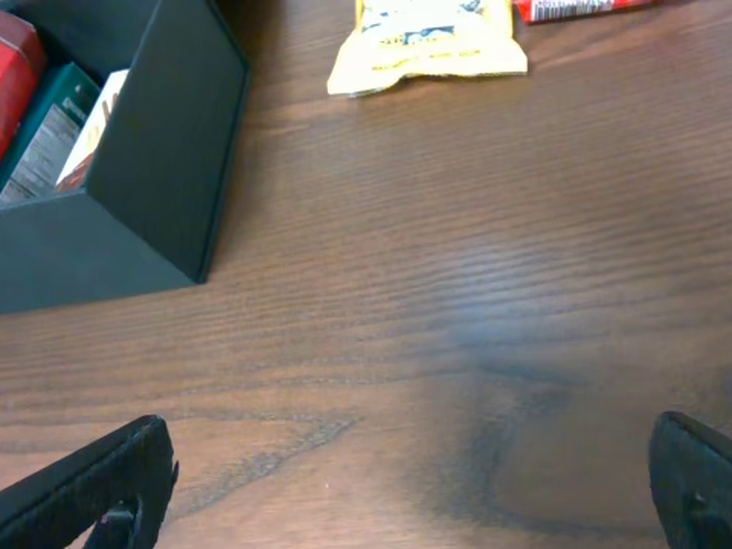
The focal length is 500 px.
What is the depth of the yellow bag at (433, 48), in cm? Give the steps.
True span ≈ 10.4 cm
Endpoints: (339, 48), (522, 48)
Span in the image = 522 − 339 = 183 px
Depth = focal length × true span / span in the image = 500 × 10.4 / 183 = 28.4 cm
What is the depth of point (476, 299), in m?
0.212
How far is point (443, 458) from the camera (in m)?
0.182
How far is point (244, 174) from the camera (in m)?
0.289
